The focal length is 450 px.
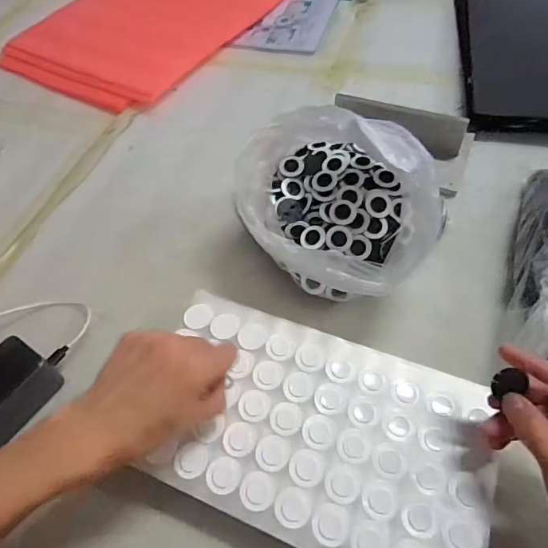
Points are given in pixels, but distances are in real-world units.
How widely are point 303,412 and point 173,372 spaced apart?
0.417 ft

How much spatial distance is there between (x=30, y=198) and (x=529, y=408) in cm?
61.0

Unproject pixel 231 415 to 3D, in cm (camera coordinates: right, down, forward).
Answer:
(-3.6, 11.7, 38.5)

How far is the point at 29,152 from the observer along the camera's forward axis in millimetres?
655

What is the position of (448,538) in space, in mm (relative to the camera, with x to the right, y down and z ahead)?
(122, 184, 327)

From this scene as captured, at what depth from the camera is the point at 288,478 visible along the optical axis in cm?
35.8

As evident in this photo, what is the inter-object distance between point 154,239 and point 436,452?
38.0 cm

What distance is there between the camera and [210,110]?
25.73 inches

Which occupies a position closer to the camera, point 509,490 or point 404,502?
point 404,502

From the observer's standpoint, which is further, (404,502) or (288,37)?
(288,37)

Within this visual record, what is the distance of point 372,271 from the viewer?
0.42 metres

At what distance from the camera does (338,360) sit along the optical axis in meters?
0.41

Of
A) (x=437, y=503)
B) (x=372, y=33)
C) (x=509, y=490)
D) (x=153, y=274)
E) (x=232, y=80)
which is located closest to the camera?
(x=437, y=503)

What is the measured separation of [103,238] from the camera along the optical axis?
55.3cm

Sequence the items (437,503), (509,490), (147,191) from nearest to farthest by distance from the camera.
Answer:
1. (437,503)
2. (509,490)
3. (147,191)

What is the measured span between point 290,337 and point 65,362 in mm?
226

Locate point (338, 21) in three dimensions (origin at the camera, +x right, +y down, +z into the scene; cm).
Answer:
(12.3, -48.0, 82.9)

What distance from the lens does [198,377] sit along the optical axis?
0.32 metres

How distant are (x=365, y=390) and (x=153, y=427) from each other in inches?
7.15

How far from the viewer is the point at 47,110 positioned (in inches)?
28.22

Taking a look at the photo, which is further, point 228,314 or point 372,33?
point 372,33

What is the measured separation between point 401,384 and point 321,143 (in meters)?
0.28

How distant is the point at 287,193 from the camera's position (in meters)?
0.47
